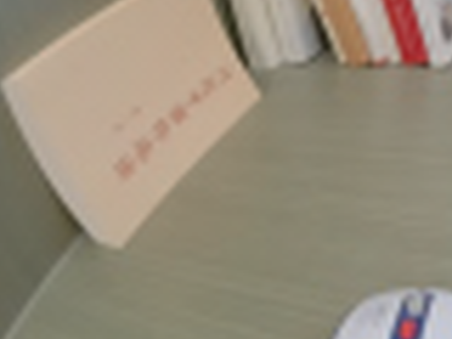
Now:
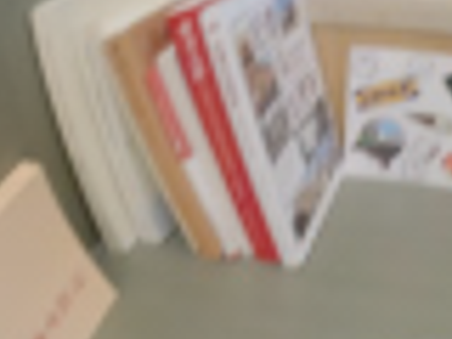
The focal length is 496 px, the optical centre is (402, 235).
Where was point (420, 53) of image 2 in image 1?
out of view
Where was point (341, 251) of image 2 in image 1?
out of view
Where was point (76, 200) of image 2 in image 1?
[224, 20]
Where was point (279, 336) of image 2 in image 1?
[430, 110]
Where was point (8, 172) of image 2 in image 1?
out of view
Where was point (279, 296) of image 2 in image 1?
[428, 86]
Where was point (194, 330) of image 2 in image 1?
[343, 111]
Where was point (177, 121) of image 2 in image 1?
out of view
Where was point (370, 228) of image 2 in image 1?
out of view
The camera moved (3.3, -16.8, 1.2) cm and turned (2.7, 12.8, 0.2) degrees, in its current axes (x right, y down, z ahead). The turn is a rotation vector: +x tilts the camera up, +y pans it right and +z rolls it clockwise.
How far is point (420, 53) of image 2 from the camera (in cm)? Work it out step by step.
Same point in image 1: out of view, so can't triangulate
Depth by eye ≈ 48.5 cm
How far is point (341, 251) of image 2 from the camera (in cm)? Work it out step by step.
Same point in image 1: out of view, so can't triangulate
Depth by eye ≈ 47.2 cm
